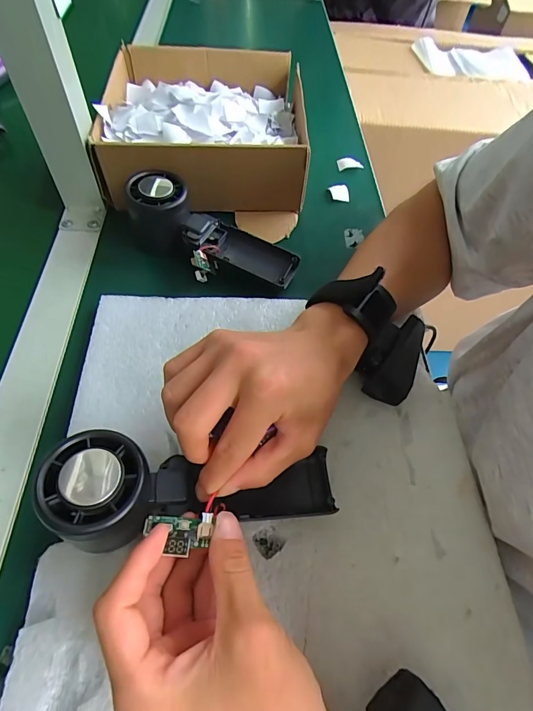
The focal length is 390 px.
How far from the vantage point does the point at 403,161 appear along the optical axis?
2.373 feet

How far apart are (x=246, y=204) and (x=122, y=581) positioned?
1.148 feet

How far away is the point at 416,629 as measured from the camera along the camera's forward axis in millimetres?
223

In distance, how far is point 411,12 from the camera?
43.32 inches

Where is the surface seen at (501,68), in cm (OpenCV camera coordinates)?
(54.4, -66.2, 91.1)

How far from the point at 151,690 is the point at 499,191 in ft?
1.092

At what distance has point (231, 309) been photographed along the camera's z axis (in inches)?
13.21

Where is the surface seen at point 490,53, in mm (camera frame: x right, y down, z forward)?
(521, -704, 918)

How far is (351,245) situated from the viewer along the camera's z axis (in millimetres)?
405

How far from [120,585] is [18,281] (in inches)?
18.66

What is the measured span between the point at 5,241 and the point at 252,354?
43.5cm

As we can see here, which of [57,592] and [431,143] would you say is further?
[431,143]

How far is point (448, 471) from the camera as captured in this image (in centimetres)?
27.2

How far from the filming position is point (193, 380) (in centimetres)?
21.5

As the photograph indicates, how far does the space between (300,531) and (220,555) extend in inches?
3.03

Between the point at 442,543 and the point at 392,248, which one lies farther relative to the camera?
the point at 392,248

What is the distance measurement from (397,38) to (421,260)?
0.925 metres

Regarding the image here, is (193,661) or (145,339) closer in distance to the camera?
(193,661)

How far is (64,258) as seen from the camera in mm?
370

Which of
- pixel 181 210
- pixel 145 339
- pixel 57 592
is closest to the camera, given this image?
pixel 57 592

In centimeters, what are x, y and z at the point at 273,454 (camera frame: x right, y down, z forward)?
(0.4, 5.5, 21.8)

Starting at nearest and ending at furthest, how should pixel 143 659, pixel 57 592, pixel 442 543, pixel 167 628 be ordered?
pixel 143 659 → pixel 167 628 → pixel 57 592 → pixel 442 543

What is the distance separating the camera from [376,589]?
0.234 meters
